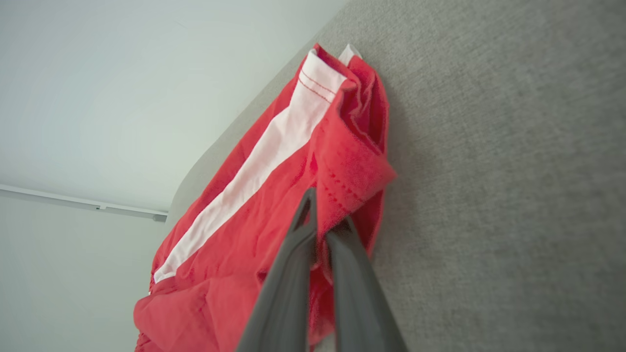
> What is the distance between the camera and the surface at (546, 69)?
The surface at (546, 69) sits about 7.3cm away.
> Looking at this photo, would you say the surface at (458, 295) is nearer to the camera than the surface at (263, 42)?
Yes.
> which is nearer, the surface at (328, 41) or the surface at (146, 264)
The surface at (328, 41) sits closer.
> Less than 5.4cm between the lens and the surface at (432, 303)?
No.
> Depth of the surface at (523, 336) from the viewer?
Approximately 6.1cm.
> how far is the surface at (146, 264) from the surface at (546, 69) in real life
Approximately 115.6cm.
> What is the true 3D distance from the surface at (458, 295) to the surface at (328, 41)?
Best guess: 17.7cm.
